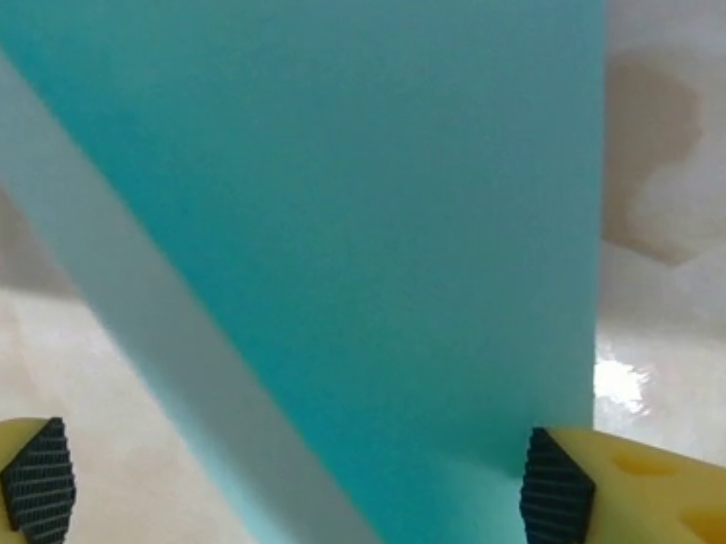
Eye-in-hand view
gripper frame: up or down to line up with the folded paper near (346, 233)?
up
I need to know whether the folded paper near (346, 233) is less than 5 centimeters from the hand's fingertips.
yes
